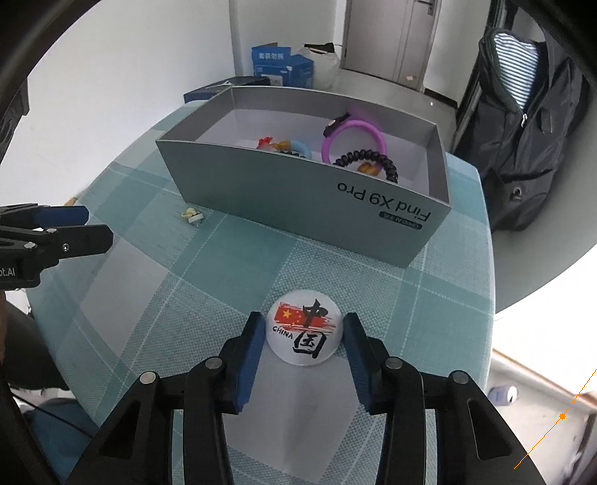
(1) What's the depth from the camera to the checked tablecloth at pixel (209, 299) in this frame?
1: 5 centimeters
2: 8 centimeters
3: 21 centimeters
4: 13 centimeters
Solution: 4
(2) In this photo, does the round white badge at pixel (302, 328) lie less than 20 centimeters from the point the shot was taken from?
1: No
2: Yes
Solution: 2
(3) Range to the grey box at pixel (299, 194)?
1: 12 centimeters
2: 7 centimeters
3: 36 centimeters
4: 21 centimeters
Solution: 1
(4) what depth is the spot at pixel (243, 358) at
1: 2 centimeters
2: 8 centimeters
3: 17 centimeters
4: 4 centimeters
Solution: 2
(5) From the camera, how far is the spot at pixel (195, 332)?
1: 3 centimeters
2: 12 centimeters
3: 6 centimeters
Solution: 2
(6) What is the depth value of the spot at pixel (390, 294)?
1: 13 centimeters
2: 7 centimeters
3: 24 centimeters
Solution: 1
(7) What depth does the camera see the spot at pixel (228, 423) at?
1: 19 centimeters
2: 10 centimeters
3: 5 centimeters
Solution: 2
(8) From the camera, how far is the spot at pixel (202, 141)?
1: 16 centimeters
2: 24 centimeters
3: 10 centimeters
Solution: 1
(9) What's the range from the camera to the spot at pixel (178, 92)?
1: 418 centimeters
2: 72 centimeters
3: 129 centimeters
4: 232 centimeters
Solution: 2
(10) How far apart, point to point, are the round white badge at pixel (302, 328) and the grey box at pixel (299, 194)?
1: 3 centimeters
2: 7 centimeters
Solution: 2
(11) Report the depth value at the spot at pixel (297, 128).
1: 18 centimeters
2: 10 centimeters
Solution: 1
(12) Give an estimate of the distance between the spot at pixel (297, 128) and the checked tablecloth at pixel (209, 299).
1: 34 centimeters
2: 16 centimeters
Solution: 2
